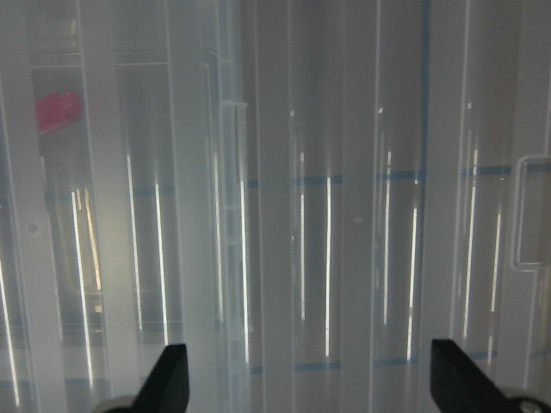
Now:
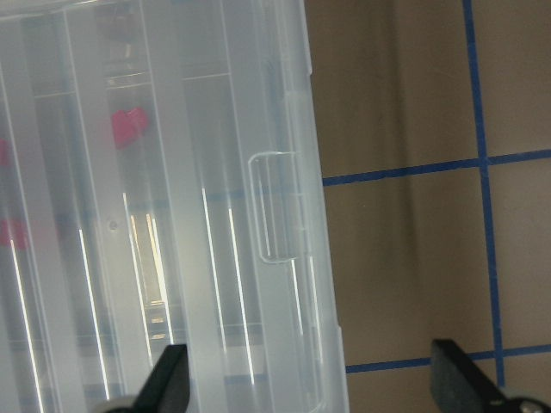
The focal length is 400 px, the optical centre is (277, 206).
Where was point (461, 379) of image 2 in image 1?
on the gripper
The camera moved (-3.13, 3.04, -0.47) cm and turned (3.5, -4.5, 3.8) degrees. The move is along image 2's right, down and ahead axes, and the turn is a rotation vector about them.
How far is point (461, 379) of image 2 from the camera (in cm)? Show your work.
Same point in image 1: it moves with the camera, so can't triangulate
Estimated depth: about 12.0 cm
